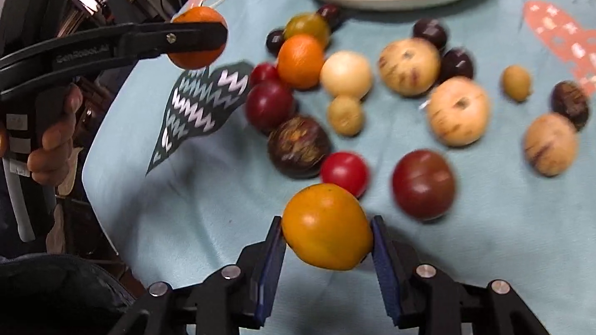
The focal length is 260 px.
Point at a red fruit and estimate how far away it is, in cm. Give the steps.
Position in the image: (345, 169)
Opposite edges: (324, 161), (368, 181)
Size in the image = sqrt((368 - 324)^2 + (181 - 161)^2) = 48 px
Physical size ≈ 2.9 cm
Distance = focal length * physical size / size in the image = 260 * 2.9 / 48 = 15.7 cm
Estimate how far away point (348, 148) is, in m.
0.18
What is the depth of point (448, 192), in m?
0.12
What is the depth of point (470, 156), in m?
0.15
